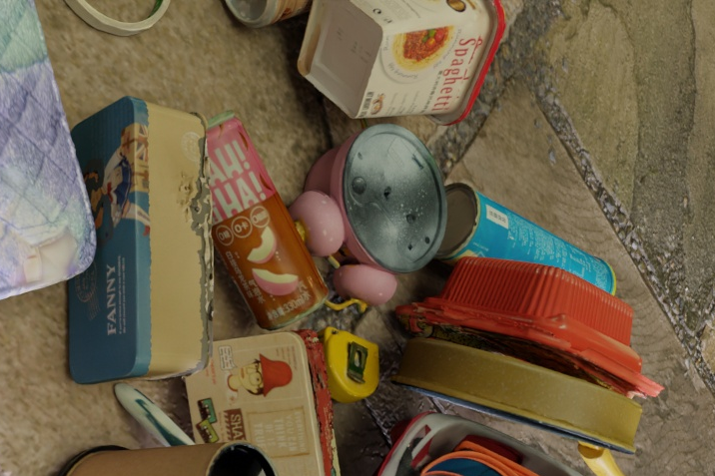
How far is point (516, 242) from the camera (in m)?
0.811
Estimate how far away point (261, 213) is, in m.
0.613
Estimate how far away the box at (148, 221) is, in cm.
57.0
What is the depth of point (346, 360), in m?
0.703
